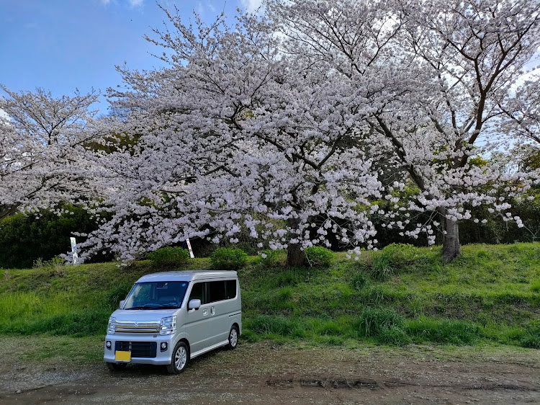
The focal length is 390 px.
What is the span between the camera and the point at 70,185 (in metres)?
12.0

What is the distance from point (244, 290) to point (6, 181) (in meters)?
7.37

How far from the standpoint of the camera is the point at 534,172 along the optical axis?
7172 millimetres

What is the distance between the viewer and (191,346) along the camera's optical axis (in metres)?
5.80

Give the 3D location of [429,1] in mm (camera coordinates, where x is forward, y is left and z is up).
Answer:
(7980, -3236, 4083)

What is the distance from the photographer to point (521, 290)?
8484 mm

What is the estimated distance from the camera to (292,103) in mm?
6492

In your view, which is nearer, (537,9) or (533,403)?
(533,403)

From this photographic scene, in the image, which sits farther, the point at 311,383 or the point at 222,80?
the point at 222,80

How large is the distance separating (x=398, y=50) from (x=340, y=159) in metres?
2.81

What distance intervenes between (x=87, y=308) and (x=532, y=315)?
33.3 ft

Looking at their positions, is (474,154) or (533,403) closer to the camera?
(533,403)

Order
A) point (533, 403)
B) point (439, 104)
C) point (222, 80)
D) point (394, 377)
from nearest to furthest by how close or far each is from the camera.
point (533, 403) < point (394, 377) < point (222, 80) < point (439, 104)

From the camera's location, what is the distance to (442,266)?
32.3 ft

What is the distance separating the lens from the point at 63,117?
1213 centimetres

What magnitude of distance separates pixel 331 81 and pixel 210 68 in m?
2.46

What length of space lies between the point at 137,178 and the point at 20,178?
5.87m

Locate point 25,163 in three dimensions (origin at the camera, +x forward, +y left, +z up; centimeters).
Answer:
(1130, 702, 113)

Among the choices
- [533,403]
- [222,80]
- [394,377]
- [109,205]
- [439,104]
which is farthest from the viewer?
[109,205]

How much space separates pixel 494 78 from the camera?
7.54 metres

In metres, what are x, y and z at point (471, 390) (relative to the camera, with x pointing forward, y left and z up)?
(4.69, -2.41, -2.24)

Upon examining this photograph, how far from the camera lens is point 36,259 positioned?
598 inches

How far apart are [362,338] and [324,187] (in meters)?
2.89
